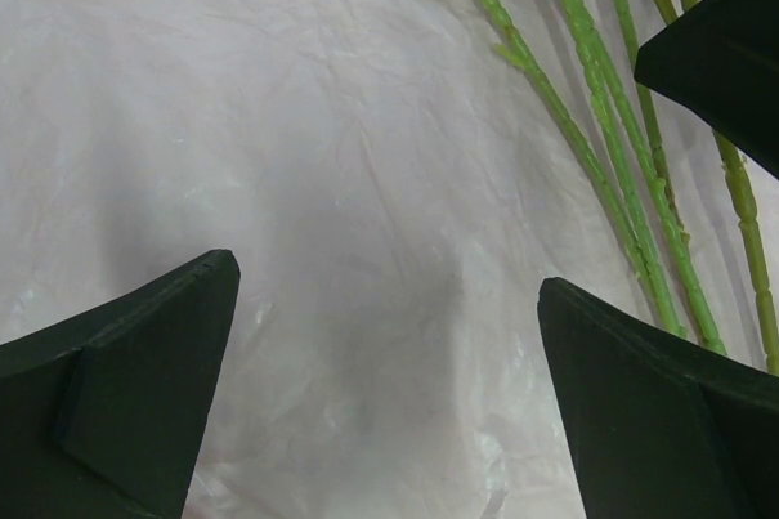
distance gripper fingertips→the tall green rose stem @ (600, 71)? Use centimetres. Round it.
13 cm
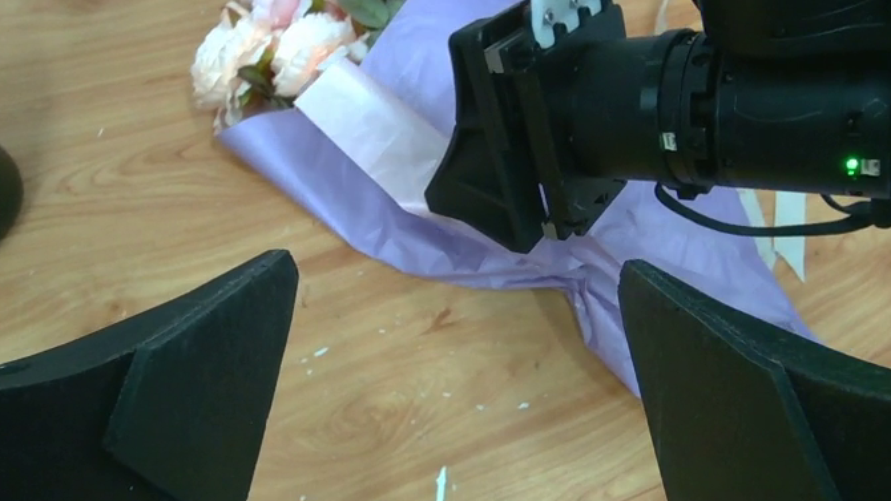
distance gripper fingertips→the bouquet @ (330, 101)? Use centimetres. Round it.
21 cm
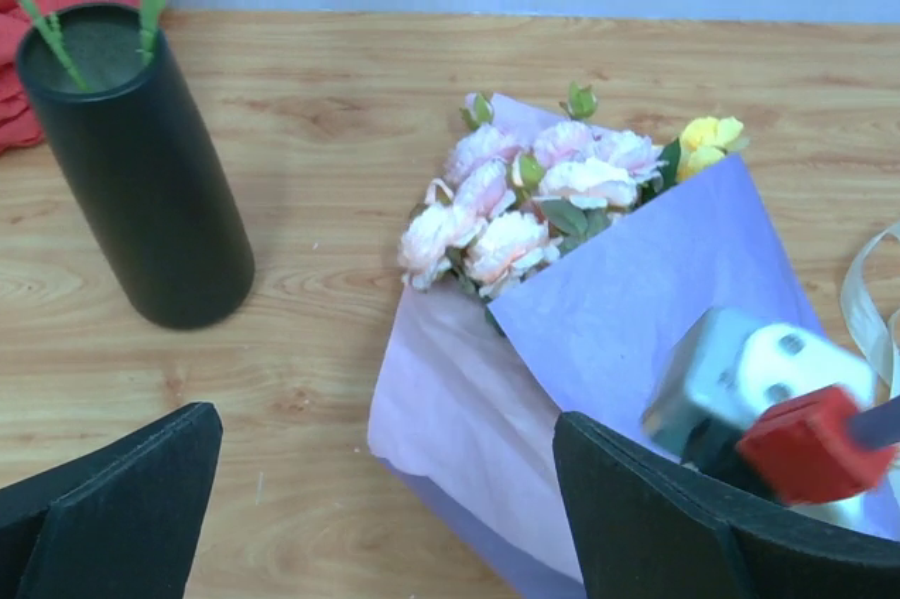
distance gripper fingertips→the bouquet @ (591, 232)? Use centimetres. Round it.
34 cm
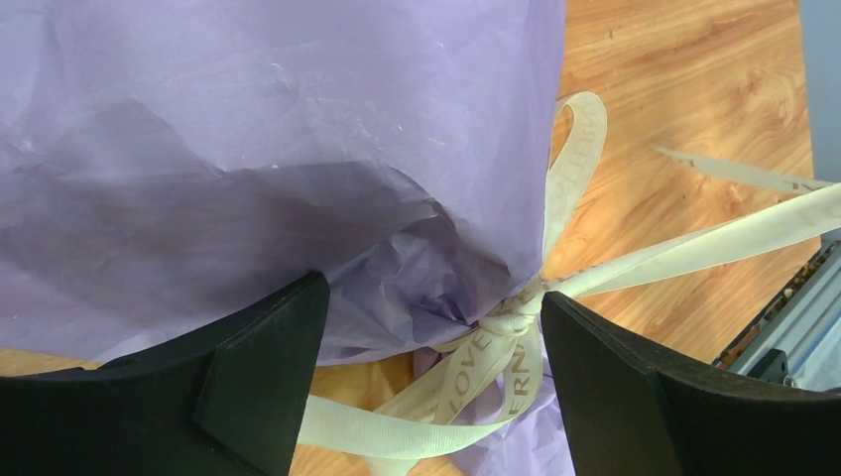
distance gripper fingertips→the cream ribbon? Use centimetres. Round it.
5 cm
